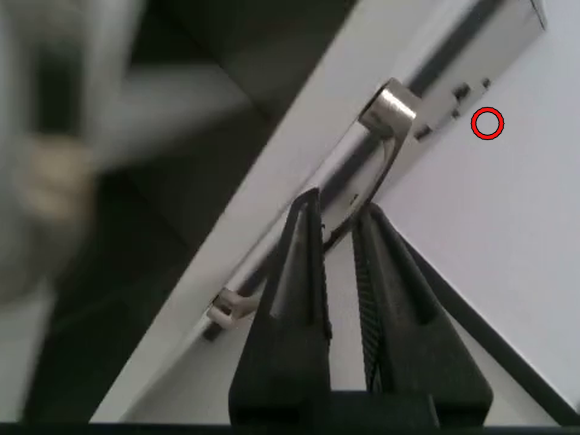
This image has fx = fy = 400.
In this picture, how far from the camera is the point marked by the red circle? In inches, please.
38.0
